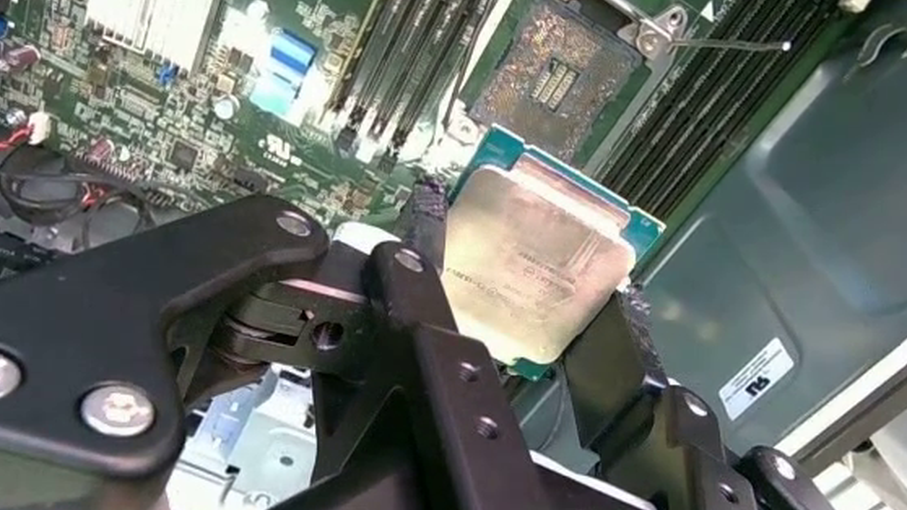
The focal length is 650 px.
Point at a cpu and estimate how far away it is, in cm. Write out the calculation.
Pixel: (543, 247)
Opposite edges: (449, 210), (602, 305)
Apparent span = sqrt((602 - 449)^2 + (305 - 210)^2) = 180 px
True span: about 4.2 cm
Depth = focal length * true span / apparent span = 650 * 4.2 / 180 = 15.2 cm
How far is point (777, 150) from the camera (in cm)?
27.5
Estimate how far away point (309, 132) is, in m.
0.292
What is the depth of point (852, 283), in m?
0.204
